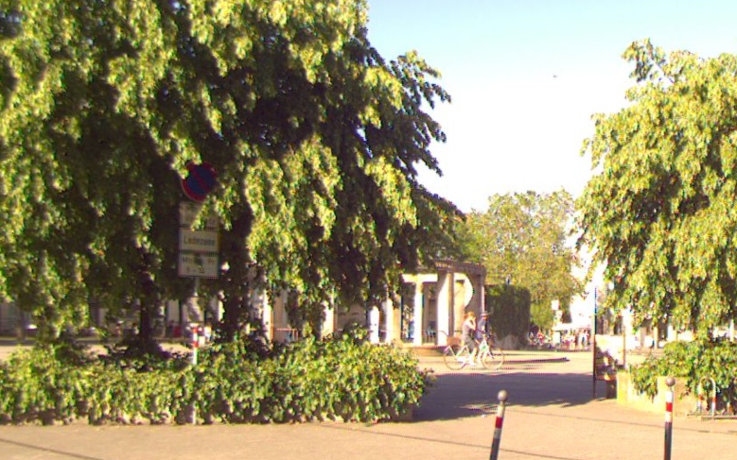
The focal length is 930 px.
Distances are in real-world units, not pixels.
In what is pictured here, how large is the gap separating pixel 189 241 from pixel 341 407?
321 centimetres

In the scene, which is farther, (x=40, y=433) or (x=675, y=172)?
(x=675, y=172)

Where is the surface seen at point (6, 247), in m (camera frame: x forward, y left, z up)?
(13.29, 4.63, -0.26)

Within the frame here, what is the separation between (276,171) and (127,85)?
2.13m

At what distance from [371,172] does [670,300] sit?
583 cm

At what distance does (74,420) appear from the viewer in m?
13.7

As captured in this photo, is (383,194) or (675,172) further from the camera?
(675,172)

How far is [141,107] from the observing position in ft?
43.7

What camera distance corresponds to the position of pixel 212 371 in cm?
1396

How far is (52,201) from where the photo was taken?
511 inches

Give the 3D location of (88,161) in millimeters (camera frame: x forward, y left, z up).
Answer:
(13477, 3631, 836)

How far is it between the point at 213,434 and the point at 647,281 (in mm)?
8110

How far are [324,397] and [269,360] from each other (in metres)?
1.05

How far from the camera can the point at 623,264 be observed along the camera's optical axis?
56.3 ft

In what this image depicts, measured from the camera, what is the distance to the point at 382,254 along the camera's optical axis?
1419cm

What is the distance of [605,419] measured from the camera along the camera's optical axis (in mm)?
13769

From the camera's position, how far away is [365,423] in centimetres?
1314

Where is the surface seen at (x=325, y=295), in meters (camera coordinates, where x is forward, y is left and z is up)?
(14.61, 0.61, -0.97)

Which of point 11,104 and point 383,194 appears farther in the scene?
point 383,194

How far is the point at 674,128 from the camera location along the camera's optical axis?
16940 millimetres

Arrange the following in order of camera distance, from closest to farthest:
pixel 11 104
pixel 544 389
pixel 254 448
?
1. pixel 254 448
2. pixel 11 104
3. pixel 544 389

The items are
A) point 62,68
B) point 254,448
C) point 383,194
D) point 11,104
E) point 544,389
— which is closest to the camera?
point 254,448

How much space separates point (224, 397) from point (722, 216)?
8.16 meters
